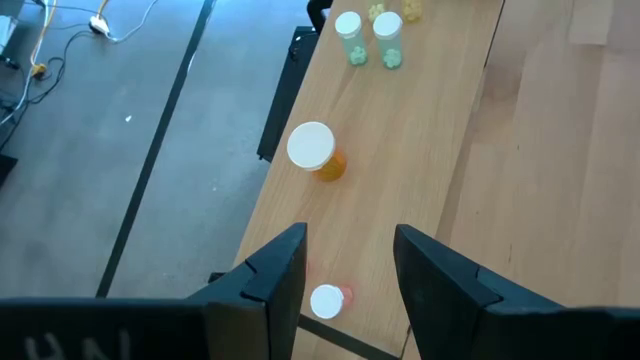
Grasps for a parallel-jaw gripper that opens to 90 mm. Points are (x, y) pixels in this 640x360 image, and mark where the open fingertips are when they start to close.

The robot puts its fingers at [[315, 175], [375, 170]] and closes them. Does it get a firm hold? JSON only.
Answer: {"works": false, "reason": "finger_hits_object"}

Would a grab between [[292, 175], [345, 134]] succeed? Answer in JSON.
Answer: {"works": true}

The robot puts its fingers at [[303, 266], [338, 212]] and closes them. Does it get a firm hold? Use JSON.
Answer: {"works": false, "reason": "misses"}

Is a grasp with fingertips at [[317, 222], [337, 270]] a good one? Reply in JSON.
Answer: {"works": false, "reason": "misses"}

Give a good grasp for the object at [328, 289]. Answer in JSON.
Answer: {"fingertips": [[326, 272], [343, 326]]}

